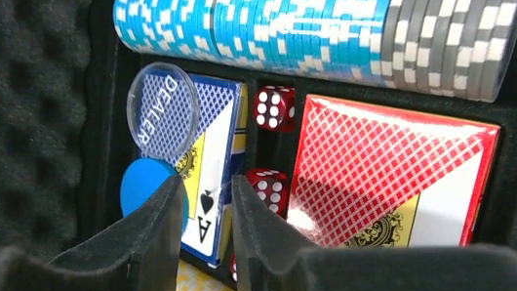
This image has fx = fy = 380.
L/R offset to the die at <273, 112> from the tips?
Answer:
Right by 1 inch
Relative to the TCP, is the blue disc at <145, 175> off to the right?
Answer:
No
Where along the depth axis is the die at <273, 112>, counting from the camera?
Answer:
6 inches
